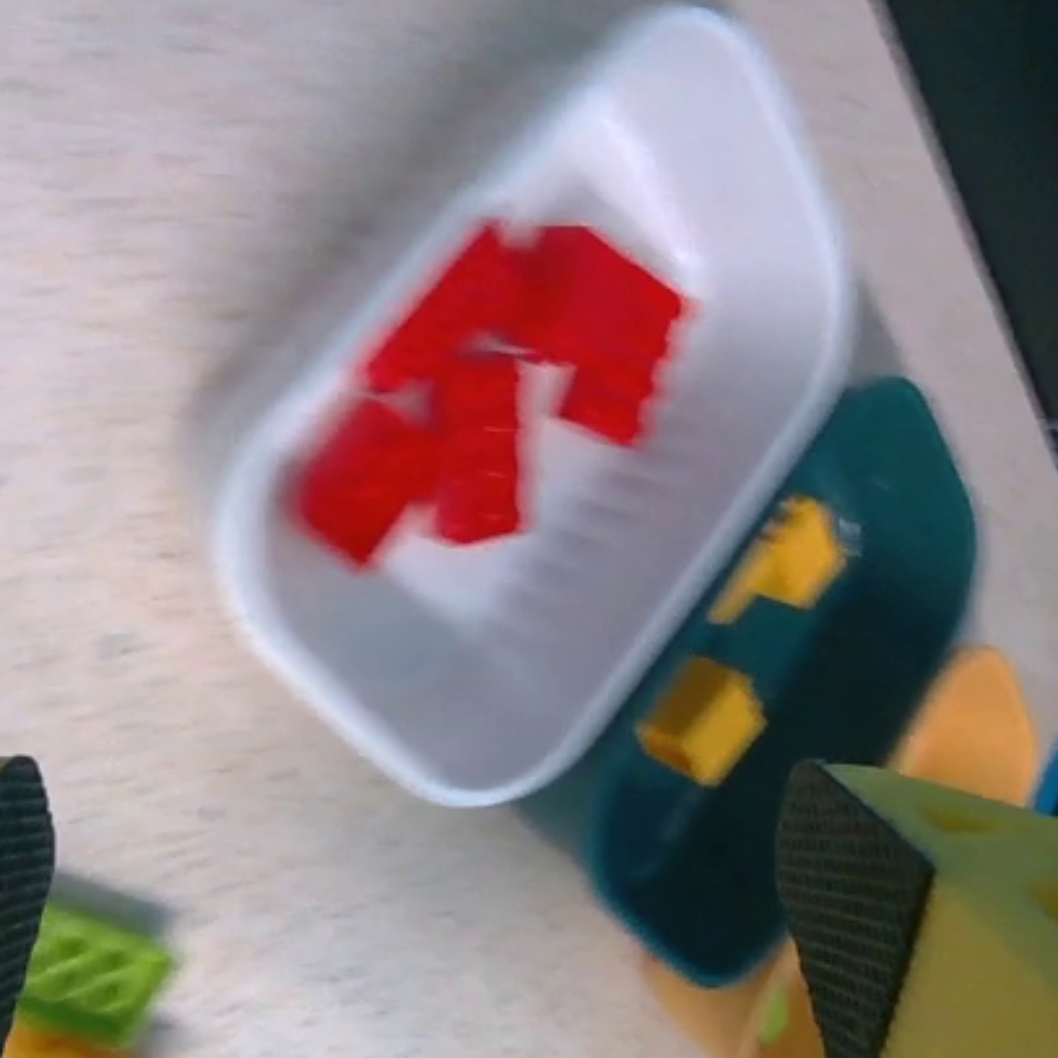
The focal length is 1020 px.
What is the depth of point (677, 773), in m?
0.467
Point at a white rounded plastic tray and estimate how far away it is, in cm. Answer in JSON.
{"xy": [471, 666], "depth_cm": 38.0}
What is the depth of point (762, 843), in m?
0.453
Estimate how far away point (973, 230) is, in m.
0.535
